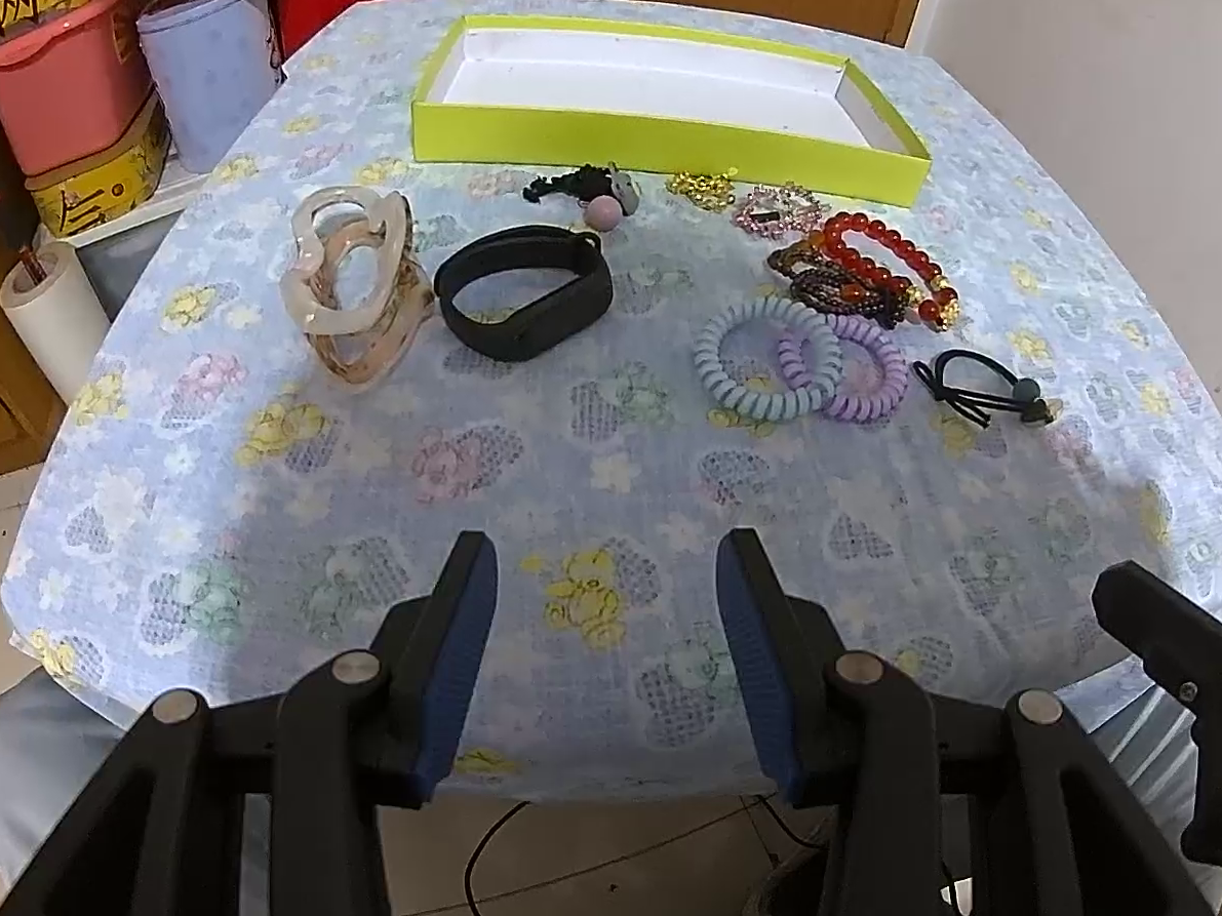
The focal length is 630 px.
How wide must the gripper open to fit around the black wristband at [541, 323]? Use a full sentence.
In reality, the black wristband at [541, 323] is 6.3 centimeters wide.
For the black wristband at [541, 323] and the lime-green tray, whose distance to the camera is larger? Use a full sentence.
In terms of distance to the camera, between the black wristband at [541, 323] and the lime-green tray the larger belongs to the lime-green tray.
